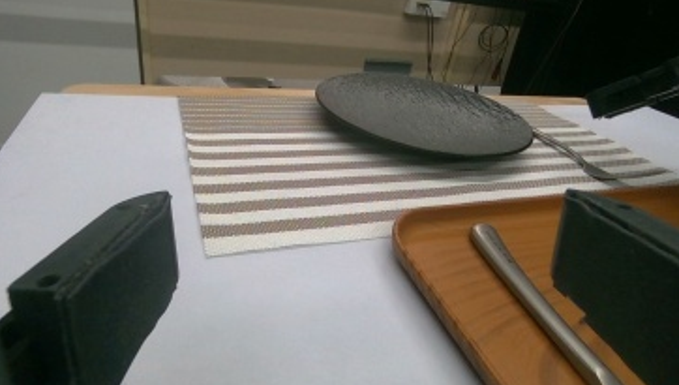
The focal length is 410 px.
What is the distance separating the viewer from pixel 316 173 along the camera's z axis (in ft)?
0.978

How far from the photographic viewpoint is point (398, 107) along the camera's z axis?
1.415 feet

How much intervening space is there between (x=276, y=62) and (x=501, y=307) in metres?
1.393

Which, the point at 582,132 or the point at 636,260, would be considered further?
the point at 582,132

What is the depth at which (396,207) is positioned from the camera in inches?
10.83

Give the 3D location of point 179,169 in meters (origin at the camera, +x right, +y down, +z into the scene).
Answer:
(-0.109, -0.015, 0.272)

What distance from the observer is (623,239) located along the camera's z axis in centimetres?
7.7

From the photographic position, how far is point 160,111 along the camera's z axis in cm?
34.7

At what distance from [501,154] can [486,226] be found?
0.099 meters

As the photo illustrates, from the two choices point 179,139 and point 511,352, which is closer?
point 511,352

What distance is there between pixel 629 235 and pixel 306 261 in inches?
6.25

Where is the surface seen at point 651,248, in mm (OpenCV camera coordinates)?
(53, 10, 72)

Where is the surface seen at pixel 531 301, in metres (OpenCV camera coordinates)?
(0.094, 0.053, 0.206)

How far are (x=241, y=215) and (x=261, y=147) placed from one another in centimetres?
9.4

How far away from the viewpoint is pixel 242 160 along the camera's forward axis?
29.7cm

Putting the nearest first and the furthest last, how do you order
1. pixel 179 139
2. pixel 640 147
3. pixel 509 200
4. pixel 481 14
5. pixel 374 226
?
pixel 374 226, pixel 509 200, pixel 179 139, pixel 640 147, pixel 481 14

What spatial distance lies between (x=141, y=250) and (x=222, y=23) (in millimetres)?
1411

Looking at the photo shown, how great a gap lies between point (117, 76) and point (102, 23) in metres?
0.158

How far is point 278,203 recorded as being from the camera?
0.257m

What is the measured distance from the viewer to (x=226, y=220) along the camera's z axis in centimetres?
23.4

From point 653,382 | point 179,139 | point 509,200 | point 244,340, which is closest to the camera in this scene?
point 653,382

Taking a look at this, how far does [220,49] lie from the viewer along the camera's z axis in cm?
135.7
